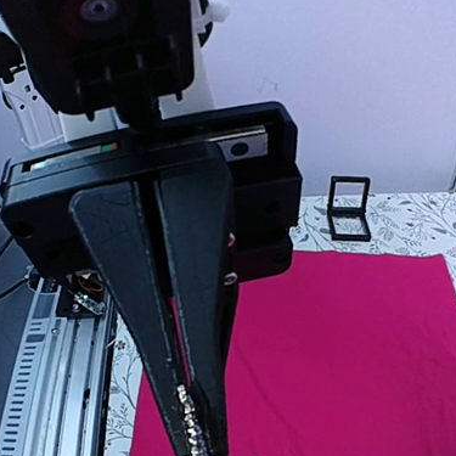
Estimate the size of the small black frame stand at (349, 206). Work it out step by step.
Physical size ≈ 11.2 cm
Edge pixels: (349, 176), (349, 241)
Apparent size = 241 - 176 = 65 px
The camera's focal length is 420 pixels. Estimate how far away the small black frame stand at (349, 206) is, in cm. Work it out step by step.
Depth = focal length × physical size / apparent size = 420 × 11.2 / 65 = 72.4 cm
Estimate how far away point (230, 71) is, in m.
0.648
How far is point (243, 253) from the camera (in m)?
0.154
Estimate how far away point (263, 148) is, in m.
0.135
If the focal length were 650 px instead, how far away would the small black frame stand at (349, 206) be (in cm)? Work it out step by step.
Depth = focal length × physical size / apparent size = 650 × 11.2 / 65 = 112.0 cm
